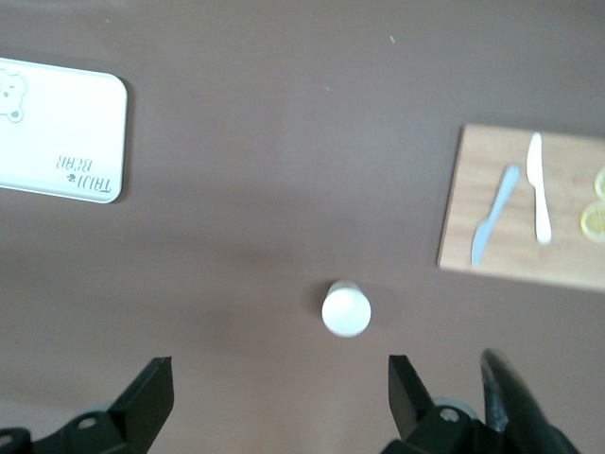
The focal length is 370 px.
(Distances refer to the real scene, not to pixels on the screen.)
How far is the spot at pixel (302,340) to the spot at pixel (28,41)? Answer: About 71.1 cm
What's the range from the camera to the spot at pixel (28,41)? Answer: About 62.5 cm
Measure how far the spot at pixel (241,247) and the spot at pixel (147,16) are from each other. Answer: About 41.8 cm
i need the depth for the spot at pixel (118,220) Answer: About 66.3 cm
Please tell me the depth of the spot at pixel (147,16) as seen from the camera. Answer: About 60.5 cm
